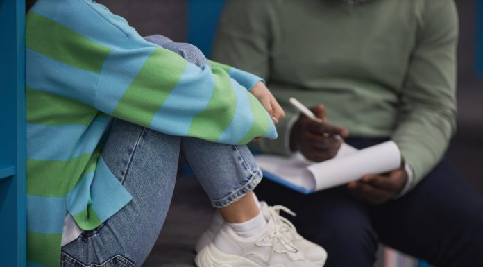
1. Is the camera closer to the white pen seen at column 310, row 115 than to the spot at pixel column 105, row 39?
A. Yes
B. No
B.
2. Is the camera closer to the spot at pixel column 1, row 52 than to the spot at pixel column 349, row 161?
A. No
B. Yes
B.
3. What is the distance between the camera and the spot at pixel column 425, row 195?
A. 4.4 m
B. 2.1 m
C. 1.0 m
B.
